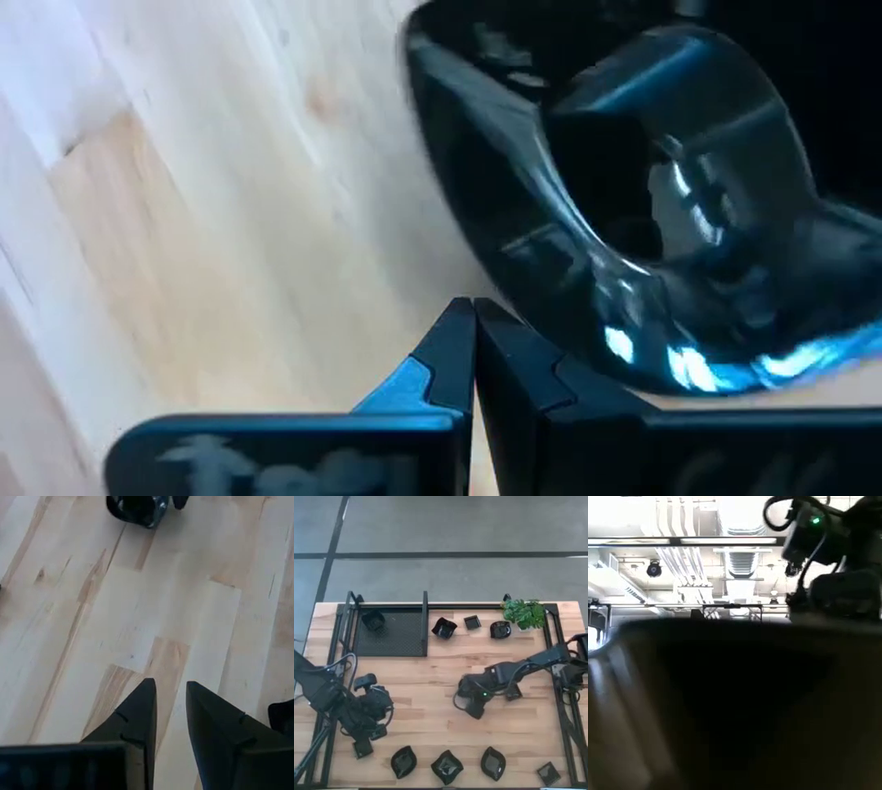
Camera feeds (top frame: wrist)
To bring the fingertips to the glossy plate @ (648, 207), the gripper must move 4 centimetres right, 3 centimetres up and 0 centimetres back.
